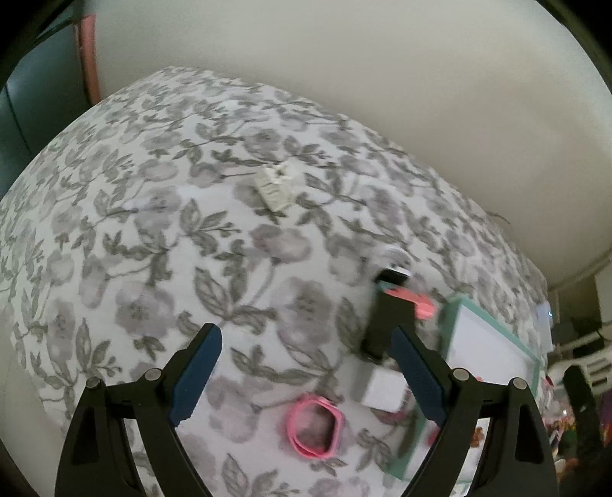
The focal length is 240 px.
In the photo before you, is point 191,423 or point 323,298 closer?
point 191,423

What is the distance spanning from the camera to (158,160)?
274 mm

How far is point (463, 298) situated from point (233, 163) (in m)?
0.357

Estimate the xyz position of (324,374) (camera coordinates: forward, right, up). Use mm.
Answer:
(210, 19, -109)

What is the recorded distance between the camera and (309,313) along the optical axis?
0.234 m

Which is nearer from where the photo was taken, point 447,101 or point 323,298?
point 323,298

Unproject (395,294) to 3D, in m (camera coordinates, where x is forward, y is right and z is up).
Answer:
(0.228, 0.093, -0.033)

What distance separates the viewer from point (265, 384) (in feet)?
0.640

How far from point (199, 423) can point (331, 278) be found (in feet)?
0.666

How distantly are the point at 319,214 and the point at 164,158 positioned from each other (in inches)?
9.65

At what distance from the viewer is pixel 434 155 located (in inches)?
16.19

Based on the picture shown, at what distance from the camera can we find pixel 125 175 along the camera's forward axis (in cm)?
25.1

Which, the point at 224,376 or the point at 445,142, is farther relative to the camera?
the point at 445,142

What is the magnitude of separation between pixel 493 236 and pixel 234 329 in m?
0.506

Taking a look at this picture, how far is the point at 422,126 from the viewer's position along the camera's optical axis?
38.0cm

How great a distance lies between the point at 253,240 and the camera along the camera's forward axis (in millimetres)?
254

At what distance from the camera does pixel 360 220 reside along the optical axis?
29.9 cm

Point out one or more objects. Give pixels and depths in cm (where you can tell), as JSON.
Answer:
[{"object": "white cube", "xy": [382, 390], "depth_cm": 18.9}, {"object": "pink case", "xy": [414, 304], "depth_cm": 20.6}, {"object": "white watch", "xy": [393, 264]}, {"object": "white plug adapter", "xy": [275, 187], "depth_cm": 24.7}, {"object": "black charger", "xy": [388, 325], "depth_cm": 18.4}]
